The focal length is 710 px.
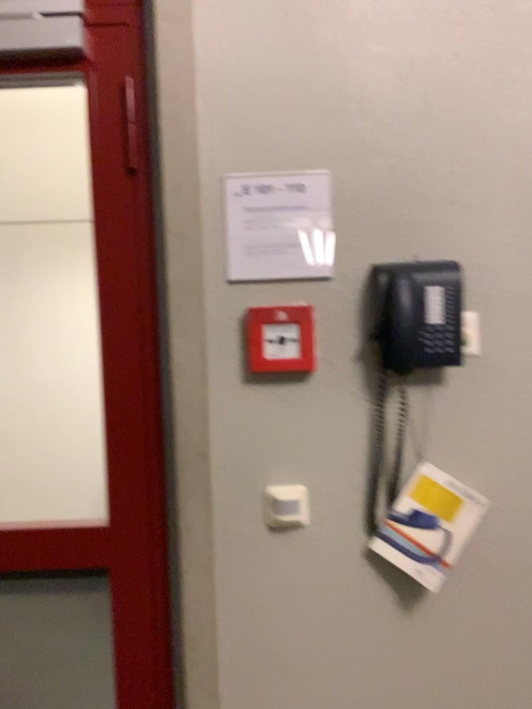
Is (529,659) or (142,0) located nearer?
(142,0)

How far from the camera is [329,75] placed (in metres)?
1.43

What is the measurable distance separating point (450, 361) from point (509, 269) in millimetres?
223

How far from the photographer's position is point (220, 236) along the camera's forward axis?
1.43 meters

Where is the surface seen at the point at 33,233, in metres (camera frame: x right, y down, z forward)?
(-1.37, -0.72, 4.14)

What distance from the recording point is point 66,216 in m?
4.14

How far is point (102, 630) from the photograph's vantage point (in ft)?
11.1

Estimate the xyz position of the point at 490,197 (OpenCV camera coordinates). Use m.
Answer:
(0.45, -0.32, 1.45)

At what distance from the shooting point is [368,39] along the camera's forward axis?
1.42 m

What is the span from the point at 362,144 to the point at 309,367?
463 mm

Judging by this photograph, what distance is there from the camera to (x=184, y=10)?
141cm

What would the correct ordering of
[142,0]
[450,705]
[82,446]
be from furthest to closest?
[82,446], [450,705], [142,0]

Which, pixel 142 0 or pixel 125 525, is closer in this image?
pixel 142 0

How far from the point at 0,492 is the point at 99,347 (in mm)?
3108

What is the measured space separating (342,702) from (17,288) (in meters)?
3.32

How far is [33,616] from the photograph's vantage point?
3601mm

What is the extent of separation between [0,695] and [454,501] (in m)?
2.30

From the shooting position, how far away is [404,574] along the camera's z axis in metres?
1.48

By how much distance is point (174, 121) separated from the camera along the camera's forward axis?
1414 millimetres

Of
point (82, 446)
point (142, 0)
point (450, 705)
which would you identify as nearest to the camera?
point (142, 0)

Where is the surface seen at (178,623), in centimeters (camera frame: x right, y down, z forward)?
(-18, 56, 147)

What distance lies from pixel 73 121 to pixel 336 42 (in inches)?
120
